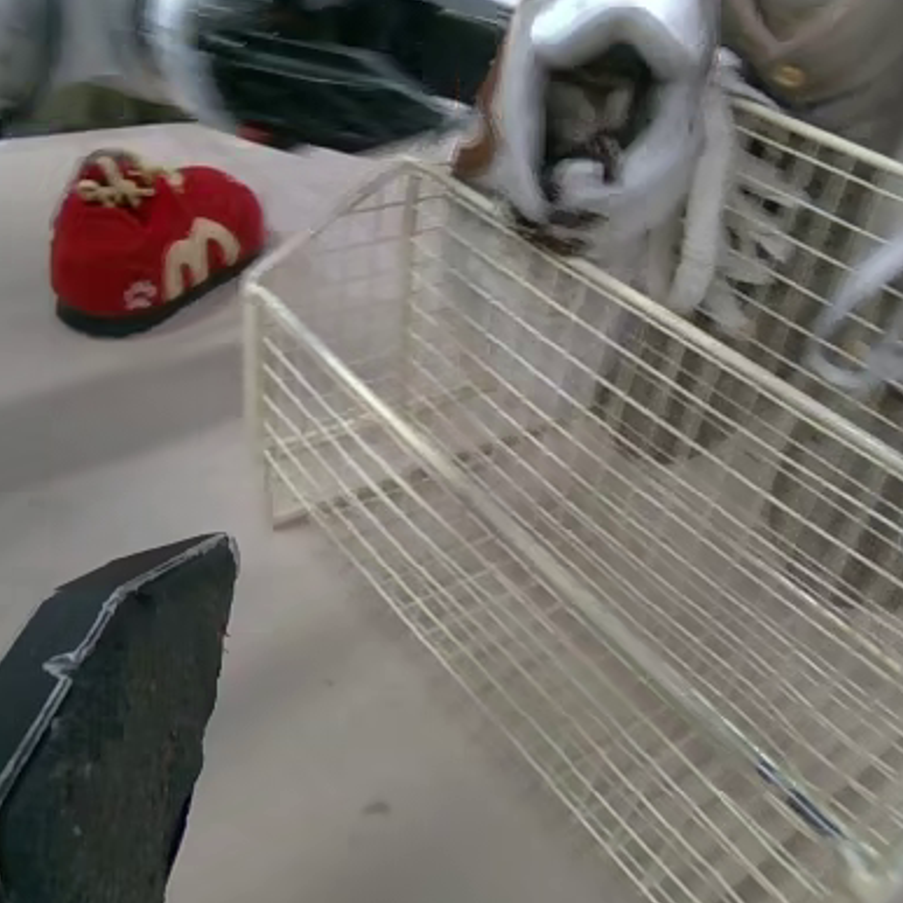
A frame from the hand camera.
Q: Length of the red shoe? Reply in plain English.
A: It's 108 millimeters long.
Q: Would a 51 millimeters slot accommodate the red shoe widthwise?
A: no
